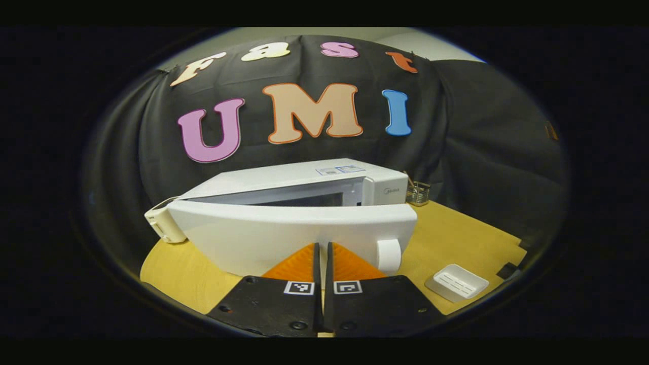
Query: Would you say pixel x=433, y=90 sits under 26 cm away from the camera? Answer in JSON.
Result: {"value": false}
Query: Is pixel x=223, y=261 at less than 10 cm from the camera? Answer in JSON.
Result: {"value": false}
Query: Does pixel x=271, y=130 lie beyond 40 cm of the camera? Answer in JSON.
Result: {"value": true}
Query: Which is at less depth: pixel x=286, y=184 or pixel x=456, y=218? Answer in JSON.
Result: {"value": "pixel x=286, y=184"}
